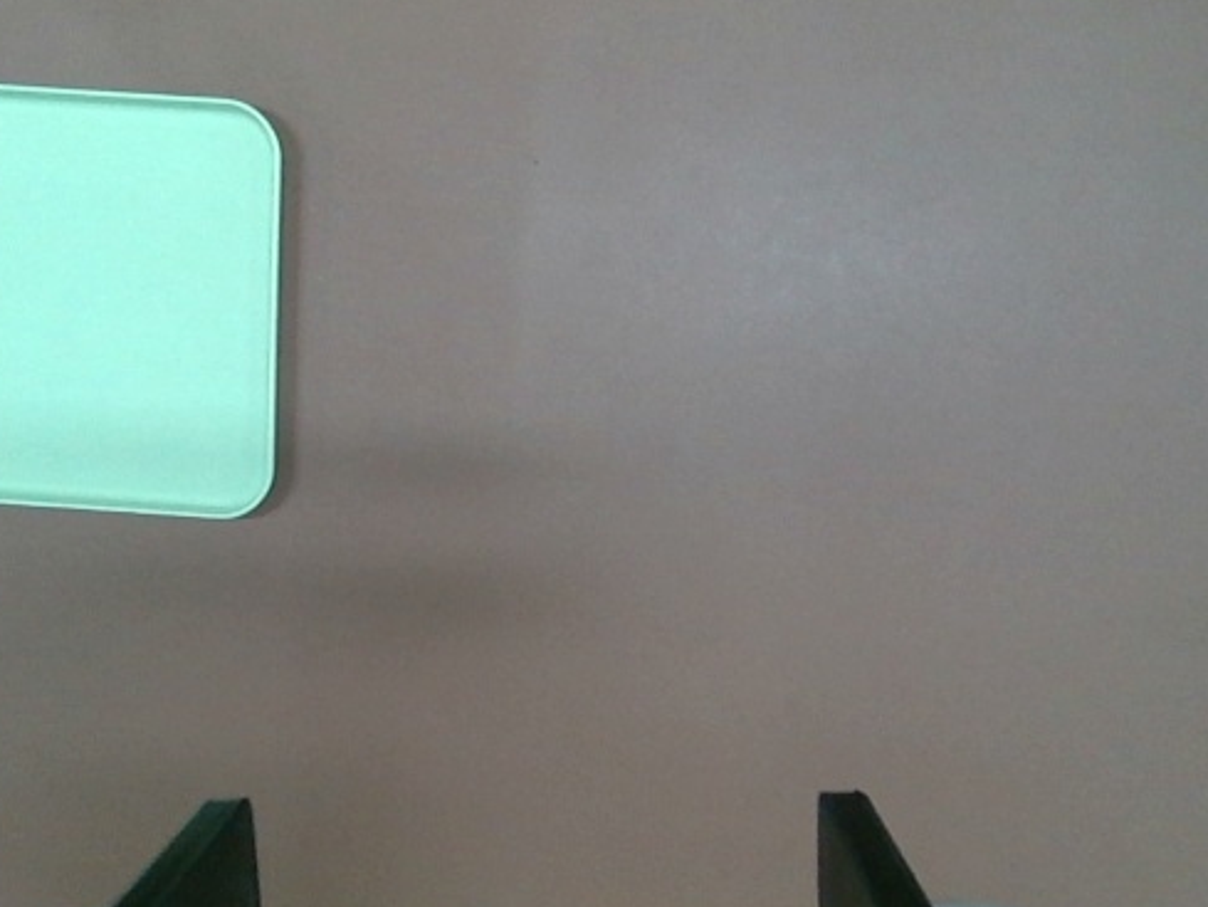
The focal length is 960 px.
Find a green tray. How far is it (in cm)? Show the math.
Location: (43, 265)
Edge pixels: (24, 502), (51, 90)
Apparent size = √((51 - 24)² + (502 - 90)²) = 413 px
Actual size ≈ 26.6 cm
Distance from the camera = focal length · actual size / apparent size = 960 · 26.6 / 413 = 61.8 cm
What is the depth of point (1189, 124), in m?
0.589
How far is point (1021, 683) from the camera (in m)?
0.641
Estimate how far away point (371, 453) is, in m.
0.628
